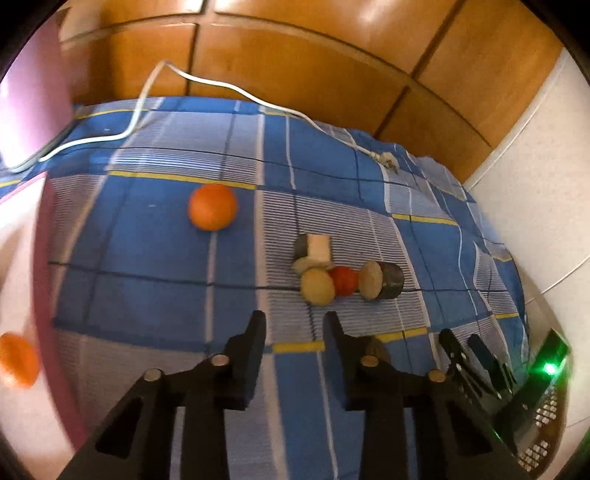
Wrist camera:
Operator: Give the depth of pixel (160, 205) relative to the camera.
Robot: The depth is 17.1 centimeters.
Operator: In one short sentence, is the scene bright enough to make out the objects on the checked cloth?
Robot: Yes, the scene is lit well enough to see the objects clearly.
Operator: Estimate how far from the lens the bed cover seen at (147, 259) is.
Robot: 14.5 centimeters from the camera.
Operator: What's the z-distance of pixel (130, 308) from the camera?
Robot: It's 12.3 centimeters away.
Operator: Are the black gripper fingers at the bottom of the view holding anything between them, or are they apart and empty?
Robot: Apart and empty
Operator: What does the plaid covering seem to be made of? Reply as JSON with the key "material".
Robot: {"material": "fabric"}
